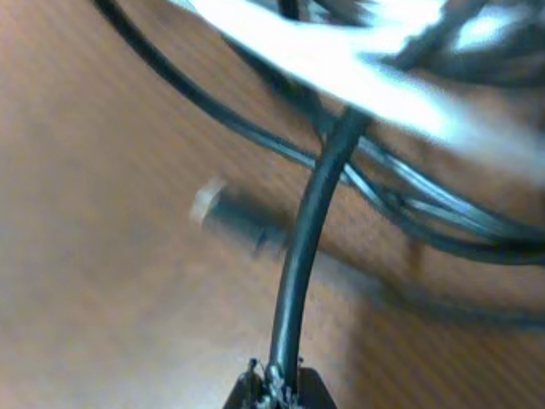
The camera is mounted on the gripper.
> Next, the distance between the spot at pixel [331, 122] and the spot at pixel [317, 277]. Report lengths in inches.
I get 2.0 in.
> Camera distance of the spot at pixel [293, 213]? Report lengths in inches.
Approximately 6.2 in.
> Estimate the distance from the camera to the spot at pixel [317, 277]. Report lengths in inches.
It's 6.0 in away.
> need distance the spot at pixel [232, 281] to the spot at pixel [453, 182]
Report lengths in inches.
Best guess: 2.8 in.
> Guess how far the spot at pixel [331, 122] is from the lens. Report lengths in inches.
Estimated at 6.6 in.
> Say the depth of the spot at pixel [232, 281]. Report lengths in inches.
Roughly 6.1 in.
